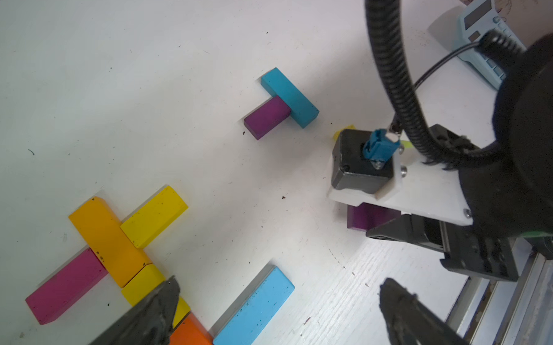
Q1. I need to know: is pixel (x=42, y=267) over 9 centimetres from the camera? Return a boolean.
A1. true

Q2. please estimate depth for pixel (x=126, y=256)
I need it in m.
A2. 0.208 metres

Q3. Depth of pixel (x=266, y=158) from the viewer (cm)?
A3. 27.1 centimetres

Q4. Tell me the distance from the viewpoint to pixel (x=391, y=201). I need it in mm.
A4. 130 millimetres

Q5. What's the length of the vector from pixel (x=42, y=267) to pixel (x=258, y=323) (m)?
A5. 0.224 metres

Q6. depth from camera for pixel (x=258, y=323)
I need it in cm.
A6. 20.3 centimetres

